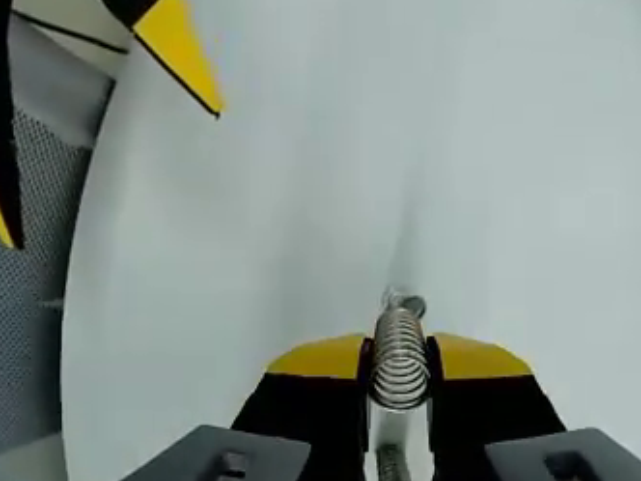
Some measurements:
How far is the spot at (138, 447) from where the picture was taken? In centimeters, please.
Its depth is about 21.9 cm.
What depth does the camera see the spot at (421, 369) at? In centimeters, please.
Approximately 10.2 cm.
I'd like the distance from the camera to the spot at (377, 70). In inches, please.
Looks like 9.1 in.
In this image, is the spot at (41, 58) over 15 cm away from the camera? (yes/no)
yes
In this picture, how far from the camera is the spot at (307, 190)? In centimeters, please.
It's 22.7 cm away.
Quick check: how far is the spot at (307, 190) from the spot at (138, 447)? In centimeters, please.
About 19.8 cm, straight-line.
